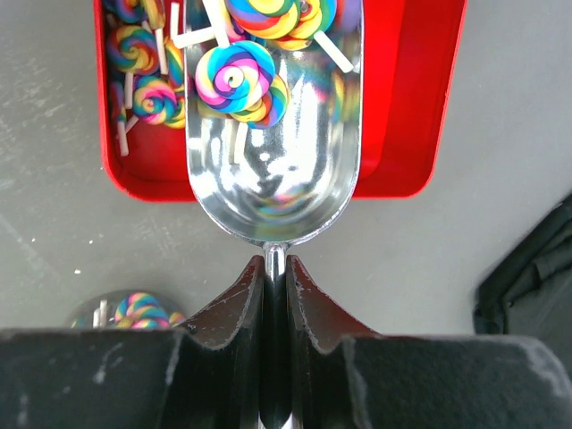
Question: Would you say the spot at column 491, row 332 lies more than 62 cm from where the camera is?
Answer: No.

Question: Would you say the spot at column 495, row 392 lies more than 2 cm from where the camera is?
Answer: Yes.

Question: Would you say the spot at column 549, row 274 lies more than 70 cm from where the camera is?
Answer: No.

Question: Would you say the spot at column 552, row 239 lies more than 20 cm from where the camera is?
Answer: Yes.

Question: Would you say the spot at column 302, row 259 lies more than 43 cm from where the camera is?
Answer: No.

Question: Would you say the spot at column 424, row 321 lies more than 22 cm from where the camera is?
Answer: Yes.

